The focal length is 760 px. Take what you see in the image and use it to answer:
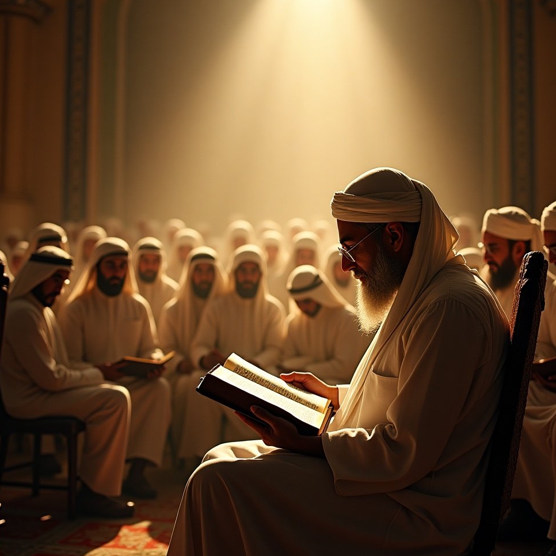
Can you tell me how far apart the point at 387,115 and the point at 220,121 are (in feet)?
11.0

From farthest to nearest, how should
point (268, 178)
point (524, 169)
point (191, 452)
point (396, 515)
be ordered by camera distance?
point (268, 178) > point (524, 169) > point (191, 452) > point (396, 515)

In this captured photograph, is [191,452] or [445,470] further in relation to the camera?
[191,452]

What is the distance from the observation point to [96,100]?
1412cm

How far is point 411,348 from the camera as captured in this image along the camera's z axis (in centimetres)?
230

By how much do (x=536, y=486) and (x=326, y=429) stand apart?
1.90 m

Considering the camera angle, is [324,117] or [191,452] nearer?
[191,452]

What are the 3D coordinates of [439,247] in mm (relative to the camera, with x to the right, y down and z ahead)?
(542, -103, 2536)

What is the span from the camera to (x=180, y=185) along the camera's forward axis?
15.0 metres

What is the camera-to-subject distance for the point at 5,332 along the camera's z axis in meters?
4.77

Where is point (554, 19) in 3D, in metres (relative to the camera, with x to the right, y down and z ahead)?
(4.69, -4.39, 12.82)

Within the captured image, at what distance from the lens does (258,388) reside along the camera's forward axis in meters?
2.48

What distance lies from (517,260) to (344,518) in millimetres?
3102

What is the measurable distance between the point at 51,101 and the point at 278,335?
927cm

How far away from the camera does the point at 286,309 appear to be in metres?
8.85

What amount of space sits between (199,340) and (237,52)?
10.2m

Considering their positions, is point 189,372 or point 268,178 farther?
point 268,178

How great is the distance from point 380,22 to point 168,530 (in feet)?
40.9

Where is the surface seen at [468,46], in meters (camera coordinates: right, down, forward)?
(3.53, -4.29, 14.03)

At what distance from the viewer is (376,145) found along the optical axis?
14.9 meters

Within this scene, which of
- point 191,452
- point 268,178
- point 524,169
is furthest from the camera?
point 268,178

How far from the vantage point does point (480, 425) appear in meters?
2.31

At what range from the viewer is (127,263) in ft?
19.1
